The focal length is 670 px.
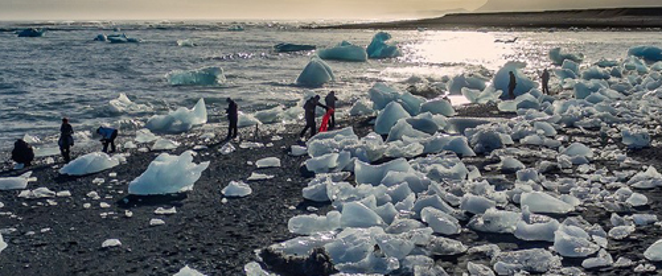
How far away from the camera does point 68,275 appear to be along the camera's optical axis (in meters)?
6.77

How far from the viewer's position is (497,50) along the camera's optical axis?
190ft

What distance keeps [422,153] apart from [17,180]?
23.9ft

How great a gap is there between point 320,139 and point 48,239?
20.6 ft

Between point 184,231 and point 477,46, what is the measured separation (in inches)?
2325

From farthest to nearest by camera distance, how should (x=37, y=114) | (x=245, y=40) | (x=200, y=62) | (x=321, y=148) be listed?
(x=245, y=40), (x=200, y=62), (x=37, y=114), (x=321, y=148)

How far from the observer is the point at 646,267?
6.94m

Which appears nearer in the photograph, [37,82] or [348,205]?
[348,205]

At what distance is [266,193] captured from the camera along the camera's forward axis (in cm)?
1031

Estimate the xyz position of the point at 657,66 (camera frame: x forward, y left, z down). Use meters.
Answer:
(34.51, -15.73, -3.57)

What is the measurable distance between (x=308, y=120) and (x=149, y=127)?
4516 mm

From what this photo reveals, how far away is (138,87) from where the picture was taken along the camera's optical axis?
28297 mm

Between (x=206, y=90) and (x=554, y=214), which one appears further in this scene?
(x=206, y=90)

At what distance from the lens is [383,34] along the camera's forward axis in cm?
4978

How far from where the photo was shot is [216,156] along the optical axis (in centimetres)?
1345

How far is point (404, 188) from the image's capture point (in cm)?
890

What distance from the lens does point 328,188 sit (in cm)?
969

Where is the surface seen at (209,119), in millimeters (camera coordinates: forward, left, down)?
(19333, 3602, -548)

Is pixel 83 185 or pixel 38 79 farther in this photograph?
pixel 38 79

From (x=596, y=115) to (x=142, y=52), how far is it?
42.9 metres

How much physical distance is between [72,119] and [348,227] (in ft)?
46.0

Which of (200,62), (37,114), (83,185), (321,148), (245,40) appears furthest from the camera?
(245,40)

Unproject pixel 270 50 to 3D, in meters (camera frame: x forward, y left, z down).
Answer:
(58.74, 5.52, -7.76)
